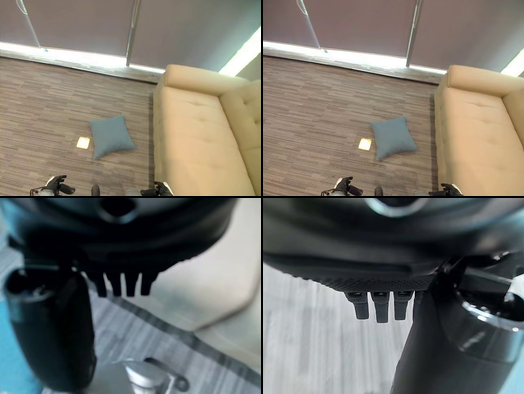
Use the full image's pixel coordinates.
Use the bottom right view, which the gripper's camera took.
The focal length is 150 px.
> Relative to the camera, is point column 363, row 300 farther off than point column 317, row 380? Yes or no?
No
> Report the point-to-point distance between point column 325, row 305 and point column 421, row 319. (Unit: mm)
589
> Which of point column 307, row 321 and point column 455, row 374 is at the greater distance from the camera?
point column 307, row 321
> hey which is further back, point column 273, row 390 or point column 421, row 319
point column 273, row 390
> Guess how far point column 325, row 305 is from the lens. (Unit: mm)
592
